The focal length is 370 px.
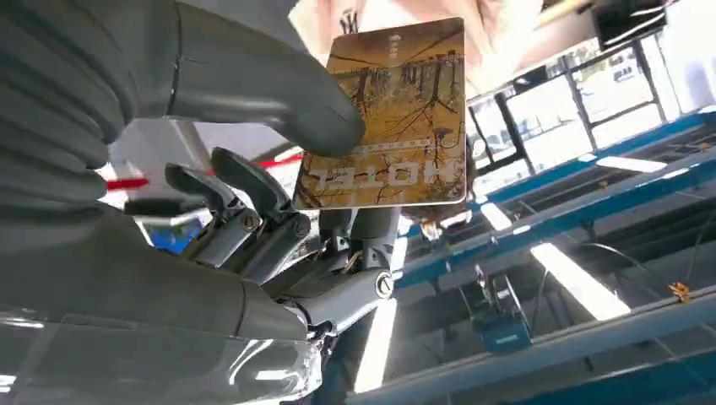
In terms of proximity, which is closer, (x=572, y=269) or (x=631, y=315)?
(x=631, y=315)

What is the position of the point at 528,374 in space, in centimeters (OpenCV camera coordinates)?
(99.6, 99.2, 212.8)

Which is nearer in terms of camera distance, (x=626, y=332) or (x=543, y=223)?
(x=626, y=332)

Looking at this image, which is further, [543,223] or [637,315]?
[543,223]

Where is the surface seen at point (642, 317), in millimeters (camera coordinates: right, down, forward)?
(1554, 616, 1980)

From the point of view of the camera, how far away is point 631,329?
1.998m

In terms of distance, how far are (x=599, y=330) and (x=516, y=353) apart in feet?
1.555

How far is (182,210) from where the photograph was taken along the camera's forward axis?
125.7 cm

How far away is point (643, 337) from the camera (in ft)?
6.528

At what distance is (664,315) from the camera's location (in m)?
1.956

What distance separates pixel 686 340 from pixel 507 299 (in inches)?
37.75

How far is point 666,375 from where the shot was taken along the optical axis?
165.0 centimetres

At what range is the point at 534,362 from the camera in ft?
6.939

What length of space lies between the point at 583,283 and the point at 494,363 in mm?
1020

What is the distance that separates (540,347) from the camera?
2100 millimetres

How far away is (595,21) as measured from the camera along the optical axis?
96.25 inches

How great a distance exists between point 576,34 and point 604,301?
72.26 inches

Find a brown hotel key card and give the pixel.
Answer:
(393, 117)
